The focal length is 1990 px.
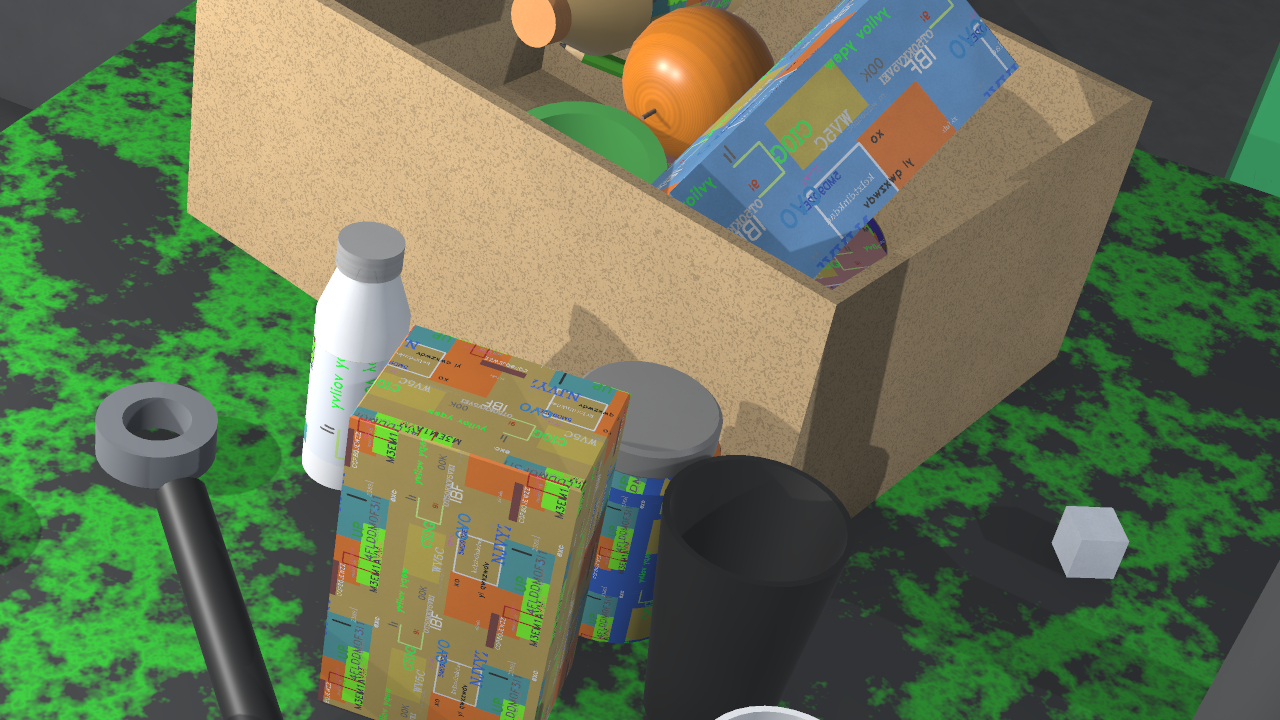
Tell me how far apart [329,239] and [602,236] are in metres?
0.19

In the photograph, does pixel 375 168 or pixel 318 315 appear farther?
pixel 375 168

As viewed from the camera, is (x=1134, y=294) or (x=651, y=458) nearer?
(x=651, y=458)

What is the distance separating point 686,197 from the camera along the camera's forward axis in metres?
0.89

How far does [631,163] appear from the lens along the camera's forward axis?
40.40 inches

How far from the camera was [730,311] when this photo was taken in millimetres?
879

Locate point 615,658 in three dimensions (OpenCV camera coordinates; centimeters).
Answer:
(-1.1, 13.3, 89.0)

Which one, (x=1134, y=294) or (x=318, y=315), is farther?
(x=1134, y=294)

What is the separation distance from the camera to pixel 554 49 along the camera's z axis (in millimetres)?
1292

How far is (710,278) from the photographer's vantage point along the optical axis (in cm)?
87.9

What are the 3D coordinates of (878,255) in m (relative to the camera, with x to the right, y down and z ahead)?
(0.126, -0.055, 1.053)

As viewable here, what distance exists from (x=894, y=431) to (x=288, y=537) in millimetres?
298

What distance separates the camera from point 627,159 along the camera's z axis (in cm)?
102.7

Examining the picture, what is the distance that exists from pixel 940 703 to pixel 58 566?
1.307 ft

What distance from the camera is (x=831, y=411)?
898 millimetres

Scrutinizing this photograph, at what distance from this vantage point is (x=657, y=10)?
3.493ft

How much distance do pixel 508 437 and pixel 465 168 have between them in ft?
0.77
